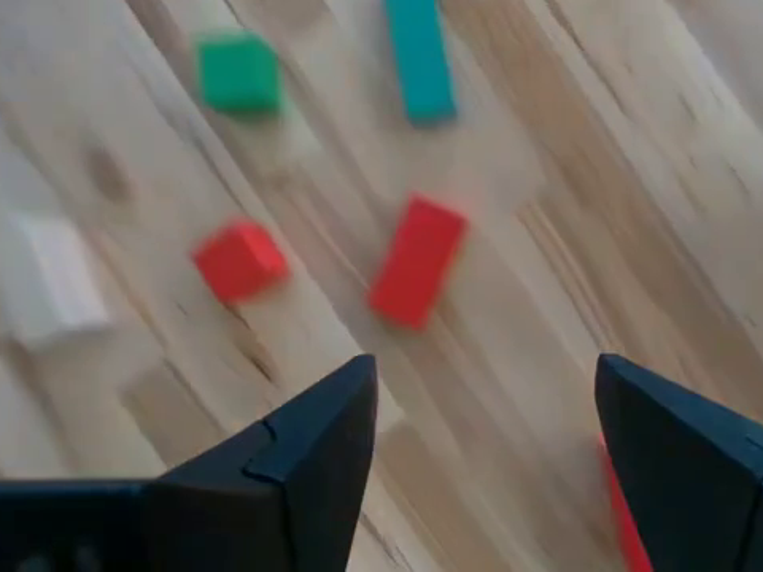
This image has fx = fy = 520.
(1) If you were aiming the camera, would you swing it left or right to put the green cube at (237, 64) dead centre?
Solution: left
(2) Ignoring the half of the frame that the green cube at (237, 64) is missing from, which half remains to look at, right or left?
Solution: left
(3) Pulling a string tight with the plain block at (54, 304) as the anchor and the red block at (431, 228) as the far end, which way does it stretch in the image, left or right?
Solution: right
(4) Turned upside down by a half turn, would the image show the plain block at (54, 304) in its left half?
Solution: no
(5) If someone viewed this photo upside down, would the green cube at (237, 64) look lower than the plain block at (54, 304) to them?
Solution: yes
